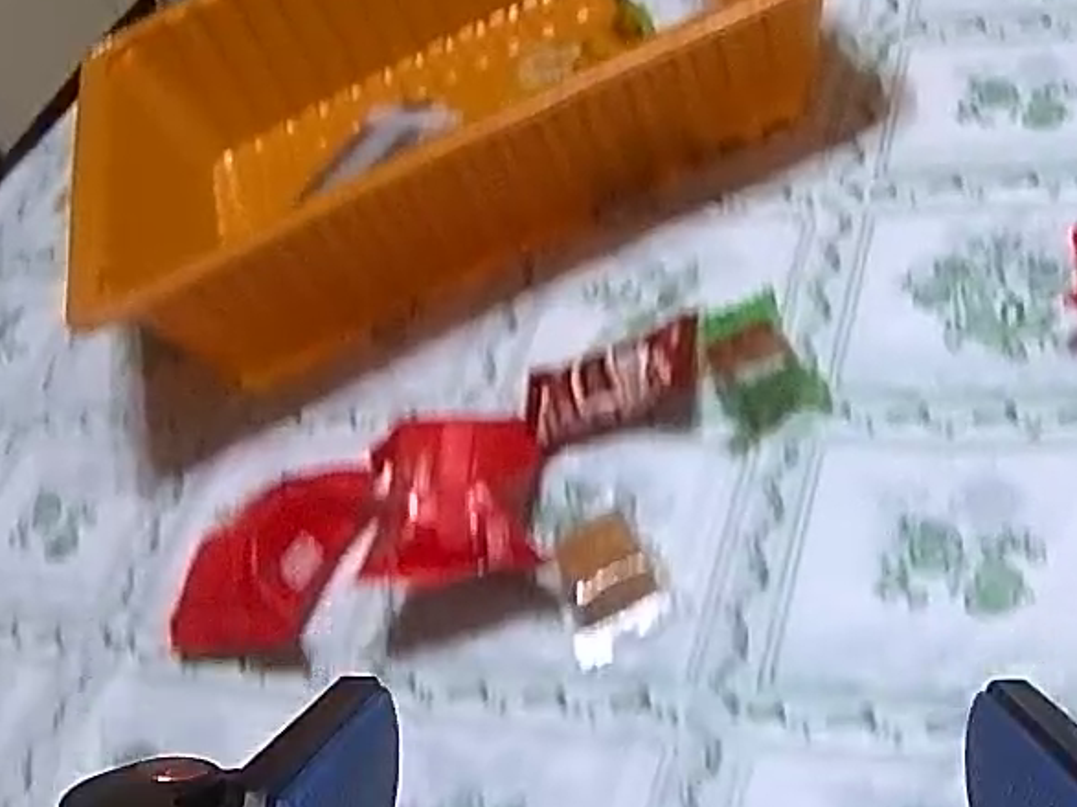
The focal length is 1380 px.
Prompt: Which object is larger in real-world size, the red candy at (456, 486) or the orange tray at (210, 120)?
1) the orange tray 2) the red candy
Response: 1) the orange tray

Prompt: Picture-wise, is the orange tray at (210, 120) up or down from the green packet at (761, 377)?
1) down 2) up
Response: 2) up

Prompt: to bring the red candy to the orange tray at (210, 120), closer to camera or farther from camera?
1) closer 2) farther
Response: 2) farther

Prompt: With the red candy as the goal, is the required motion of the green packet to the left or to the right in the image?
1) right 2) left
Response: 2) left

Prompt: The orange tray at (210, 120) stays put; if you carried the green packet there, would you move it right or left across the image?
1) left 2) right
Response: 1) left

